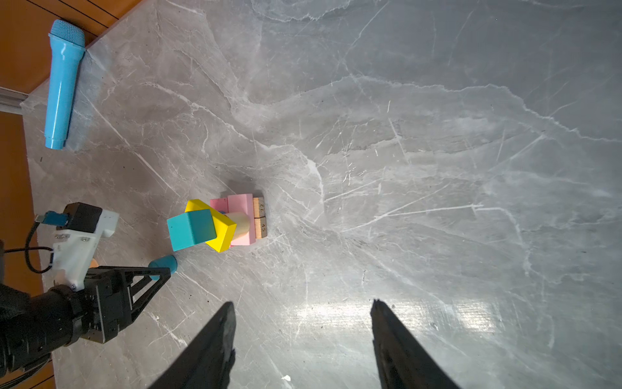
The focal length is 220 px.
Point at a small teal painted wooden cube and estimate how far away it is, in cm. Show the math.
Pixel: (191, 227)
Endpoints: (186, 212), (195, 244)
Apparent size = √((195 − 186)² + (244 − 212)²) = 33 px
Physical size ≈ 3.0 cm
Distance = focal length × physical size / apparent size = 220 × 3.0 / 33 = 20.0 cm
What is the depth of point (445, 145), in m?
0.218
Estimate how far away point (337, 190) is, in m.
0.258
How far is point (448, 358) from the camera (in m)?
0.220
